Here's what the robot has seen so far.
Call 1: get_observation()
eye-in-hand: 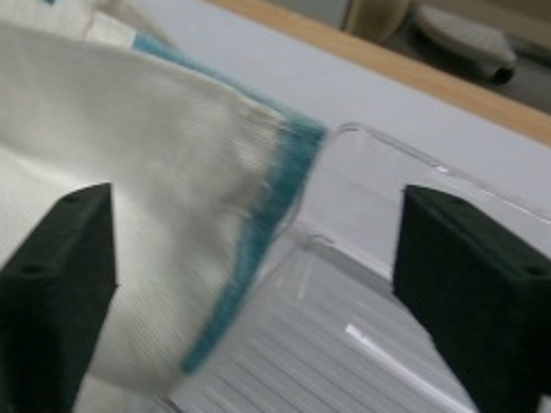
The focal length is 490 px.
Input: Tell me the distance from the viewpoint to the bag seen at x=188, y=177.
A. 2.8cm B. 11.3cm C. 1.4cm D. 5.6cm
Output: B. 11.3cm
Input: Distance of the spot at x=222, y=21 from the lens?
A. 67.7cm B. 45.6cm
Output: B. 45.6cm
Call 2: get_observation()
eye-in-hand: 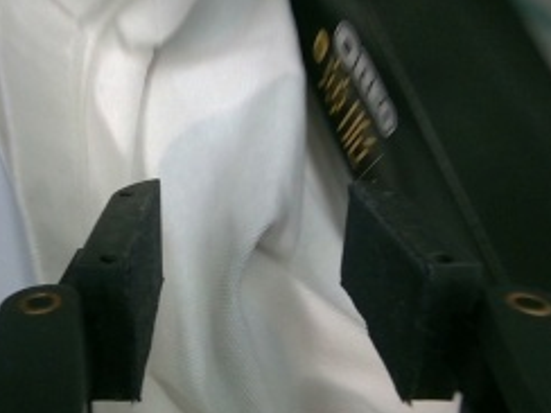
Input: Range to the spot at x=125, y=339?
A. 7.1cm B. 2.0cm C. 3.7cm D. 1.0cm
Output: A. 7.1cm
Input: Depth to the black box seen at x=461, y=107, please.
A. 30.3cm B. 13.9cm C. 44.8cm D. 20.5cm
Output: B. 13.9cm
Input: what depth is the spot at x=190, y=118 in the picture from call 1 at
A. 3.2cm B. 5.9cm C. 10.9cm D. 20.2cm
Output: C. 10.9cm
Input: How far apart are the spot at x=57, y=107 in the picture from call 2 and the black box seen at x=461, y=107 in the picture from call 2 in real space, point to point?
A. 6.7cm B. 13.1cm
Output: B. 13.1cm
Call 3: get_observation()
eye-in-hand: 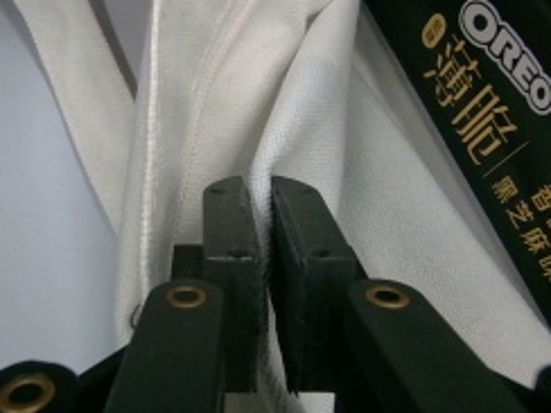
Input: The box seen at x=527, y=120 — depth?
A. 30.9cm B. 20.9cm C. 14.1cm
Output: C. 14.1cm
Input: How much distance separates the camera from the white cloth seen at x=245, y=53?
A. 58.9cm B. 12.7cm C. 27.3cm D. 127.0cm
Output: B. 12.7cm
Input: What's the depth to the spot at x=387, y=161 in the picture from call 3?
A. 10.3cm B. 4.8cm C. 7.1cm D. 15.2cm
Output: D. 15.2cm
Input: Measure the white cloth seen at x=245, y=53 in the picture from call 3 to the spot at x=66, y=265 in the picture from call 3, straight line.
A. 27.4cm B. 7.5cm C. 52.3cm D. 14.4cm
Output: B. 7.5cm
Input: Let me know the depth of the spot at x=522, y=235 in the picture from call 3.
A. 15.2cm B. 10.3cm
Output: A. 15.2cm
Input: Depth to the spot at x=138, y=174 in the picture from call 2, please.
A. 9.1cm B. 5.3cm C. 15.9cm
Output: C. 15.9cm
